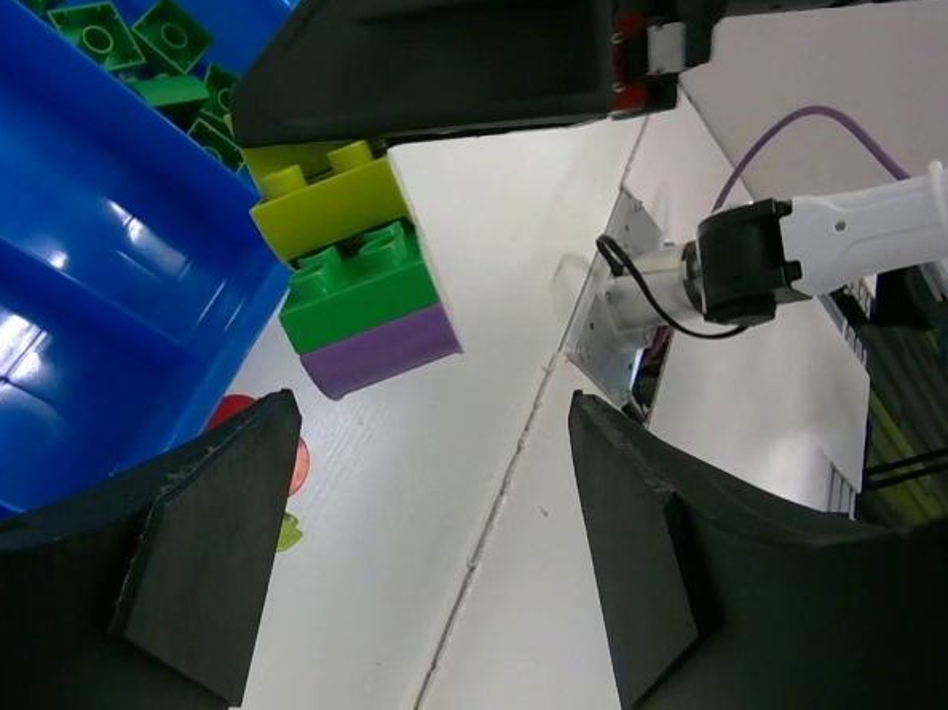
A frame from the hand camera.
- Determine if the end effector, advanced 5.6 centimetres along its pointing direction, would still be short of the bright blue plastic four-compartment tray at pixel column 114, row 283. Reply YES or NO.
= YES
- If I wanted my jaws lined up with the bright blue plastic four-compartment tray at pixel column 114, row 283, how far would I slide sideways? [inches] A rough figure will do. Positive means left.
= +6
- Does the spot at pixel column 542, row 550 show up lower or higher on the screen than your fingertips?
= lower
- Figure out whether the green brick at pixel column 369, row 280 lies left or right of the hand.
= left
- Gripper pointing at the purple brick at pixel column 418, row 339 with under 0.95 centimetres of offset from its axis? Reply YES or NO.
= NO
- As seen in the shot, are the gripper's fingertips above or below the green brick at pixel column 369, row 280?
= below
